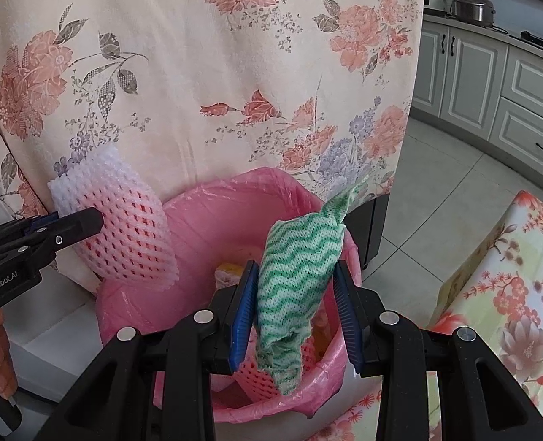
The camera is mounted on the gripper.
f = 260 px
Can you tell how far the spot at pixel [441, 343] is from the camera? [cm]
6.4

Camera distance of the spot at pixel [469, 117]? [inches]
45.3

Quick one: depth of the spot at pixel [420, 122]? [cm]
152.5

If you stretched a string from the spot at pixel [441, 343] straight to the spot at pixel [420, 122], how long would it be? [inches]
75.1

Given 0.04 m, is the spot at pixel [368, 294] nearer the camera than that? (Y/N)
N

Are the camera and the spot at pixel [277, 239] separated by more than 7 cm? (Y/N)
Y

